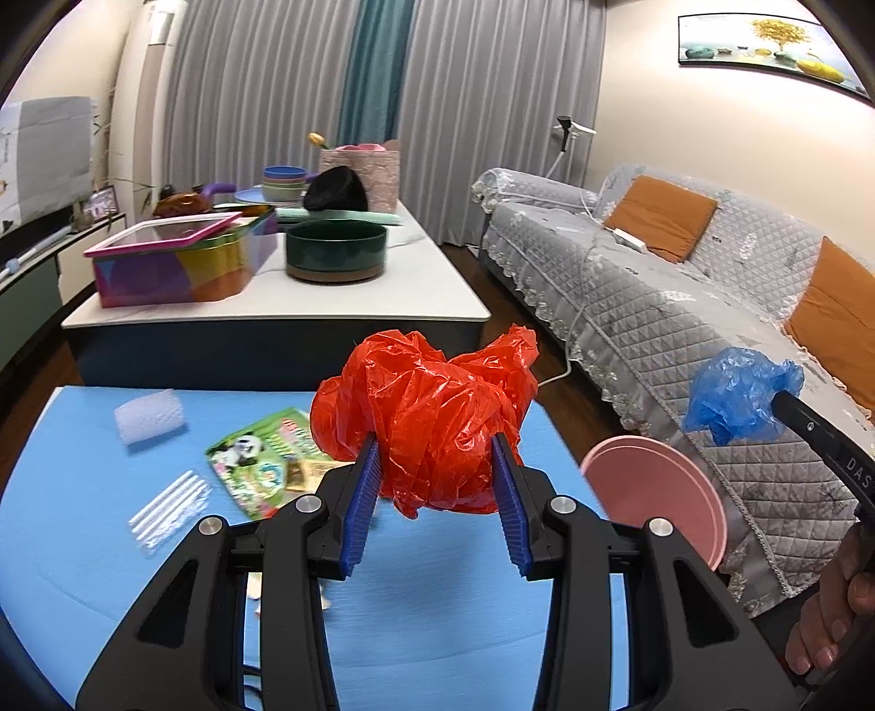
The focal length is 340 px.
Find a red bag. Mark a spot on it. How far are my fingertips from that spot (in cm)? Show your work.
Where the fingertips would meet: at (437, 444), depth: about 13.1 cm
Red bag: at (436, 413), depth: about 11.0 cm
Ahead = object depth - fingertip depth = 11.0 - 13.1 = -2.1 cm
Right of the fingertips: about 0.0 cm
Down from the fingertips: about -1.6 cm
Total distance = sqrt(ahead^2 + right^2 + down^2) = sqrt((-2.1)^2 + 0.0^2 + (-1.6)^2) = 2.6 cm
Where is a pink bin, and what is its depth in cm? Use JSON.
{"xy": [642, 479], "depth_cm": 43.9}
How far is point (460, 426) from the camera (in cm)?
11.0
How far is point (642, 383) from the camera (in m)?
0.71
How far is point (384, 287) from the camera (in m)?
0.40
